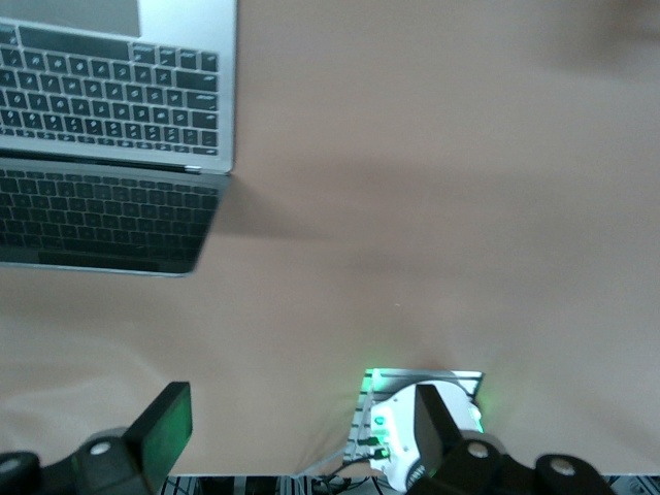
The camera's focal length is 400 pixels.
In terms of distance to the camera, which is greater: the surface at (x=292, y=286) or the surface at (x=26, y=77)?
surface at (x=292, y=286)
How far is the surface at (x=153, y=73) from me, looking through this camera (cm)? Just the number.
38.6
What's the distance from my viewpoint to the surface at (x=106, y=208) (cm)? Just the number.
33.9
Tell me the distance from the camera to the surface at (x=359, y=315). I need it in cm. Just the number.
56.1
